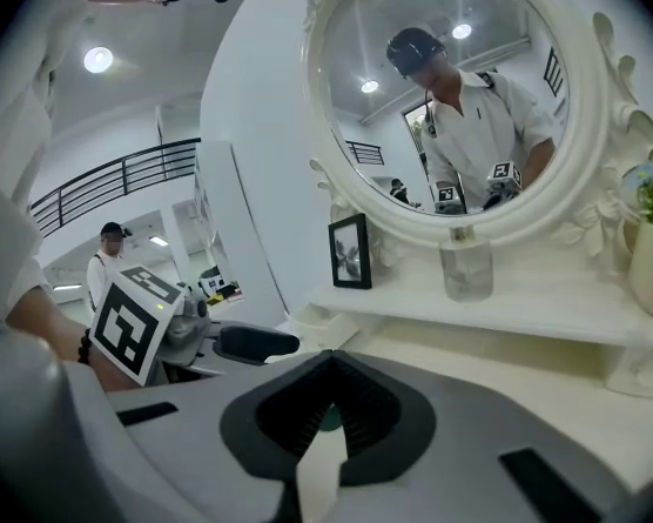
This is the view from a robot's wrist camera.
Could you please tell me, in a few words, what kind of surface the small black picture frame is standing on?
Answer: A white shelf below a mirror
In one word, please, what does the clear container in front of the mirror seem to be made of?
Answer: Glass
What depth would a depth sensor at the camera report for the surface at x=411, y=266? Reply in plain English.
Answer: Maybe 0.32 m.
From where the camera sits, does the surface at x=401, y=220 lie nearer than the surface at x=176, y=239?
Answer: Yes
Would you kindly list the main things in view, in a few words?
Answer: Mirror, picture frame, clear container, potted plant, railing, people, grippers with black-and-white markers
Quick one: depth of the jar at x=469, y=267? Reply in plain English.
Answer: Looks like 0.17 m.
